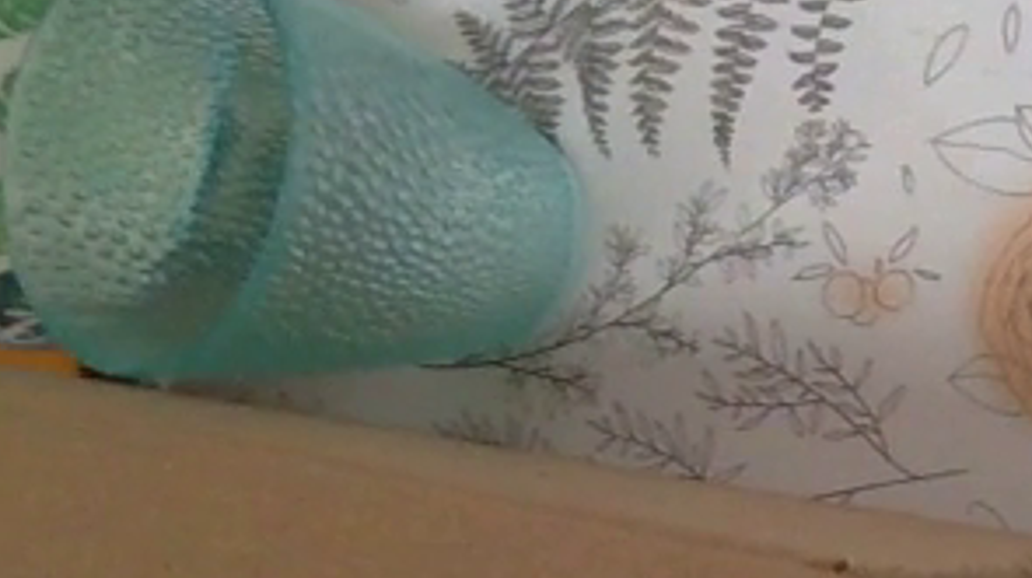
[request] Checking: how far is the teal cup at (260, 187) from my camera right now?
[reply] 0.218 m from the camera.
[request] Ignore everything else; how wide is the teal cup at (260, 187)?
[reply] Something like 0.070 m.
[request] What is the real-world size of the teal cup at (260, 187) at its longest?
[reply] around 0.111 m
